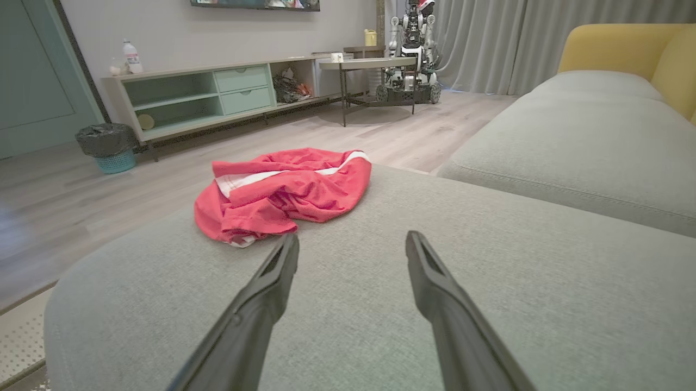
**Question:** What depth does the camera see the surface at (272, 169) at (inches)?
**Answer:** 15.0 in

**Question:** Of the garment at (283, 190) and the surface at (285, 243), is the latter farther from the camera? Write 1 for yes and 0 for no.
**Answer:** 0

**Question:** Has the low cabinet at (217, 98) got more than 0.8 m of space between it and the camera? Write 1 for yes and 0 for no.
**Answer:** 1

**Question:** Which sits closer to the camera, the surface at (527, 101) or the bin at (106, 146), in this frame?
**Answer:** the surface at (527, 101)

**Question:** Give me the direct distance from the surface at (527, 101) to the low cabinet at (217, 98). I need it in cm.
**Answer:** 184.3 cm

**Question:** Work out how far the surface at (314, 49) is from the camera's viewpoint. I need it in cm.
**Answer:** 264.0 cm

